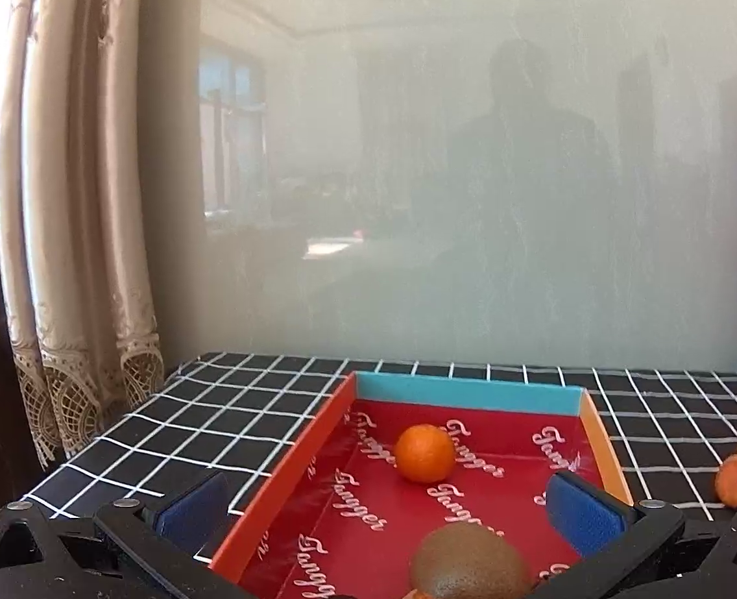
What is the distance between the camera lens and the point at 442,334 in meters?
0.568

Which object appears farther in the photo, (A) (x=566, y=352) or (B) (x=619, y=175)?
(A) (x=566, y=352)

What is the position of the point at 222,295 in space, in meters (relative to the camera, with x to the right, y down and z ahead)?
(-0.195, -0.008, 0.628)

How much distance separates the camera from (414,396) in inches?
13.38

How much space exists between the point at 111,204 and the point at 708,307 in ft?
2.434

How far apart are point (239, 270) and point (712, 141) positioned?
61.1 centimetres

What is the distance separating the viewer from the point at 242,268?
613mm

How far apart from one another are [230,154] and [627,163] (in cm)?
47.8

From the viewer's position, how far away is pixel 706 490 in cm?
26.0

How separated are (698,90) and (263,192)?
54.8 centimetres

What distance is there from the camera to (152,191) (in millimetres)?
622

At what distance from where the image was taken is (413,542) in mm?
244

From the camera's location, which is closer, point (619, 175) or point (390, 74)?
point (619, 175)

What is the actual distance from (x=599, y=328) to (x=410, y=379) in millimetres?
302

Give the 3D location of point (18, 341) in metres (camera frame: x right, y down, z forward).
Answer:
(-0.450, 0.039, 0.502)

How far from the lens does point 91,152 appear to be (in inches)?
20.99

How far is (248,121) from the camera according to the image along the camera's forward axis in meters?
0.572

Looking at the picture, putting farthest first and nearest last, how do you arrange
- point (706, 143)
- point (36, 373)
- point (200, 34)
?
point (200, 34) > point (36, 373) > point (706, 143)

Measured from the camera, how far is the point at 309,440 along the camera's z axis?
26.1 cm

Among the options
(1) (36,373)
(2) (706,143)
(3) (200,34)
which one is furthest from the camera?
(3) (200,34)

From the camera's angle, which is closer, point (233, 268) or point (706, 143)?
point (706, 143)

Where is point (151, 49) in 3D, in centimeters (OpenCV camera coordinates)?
(-31.1, -36.7, 58.1)

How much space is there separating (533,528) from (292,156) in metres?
0.483
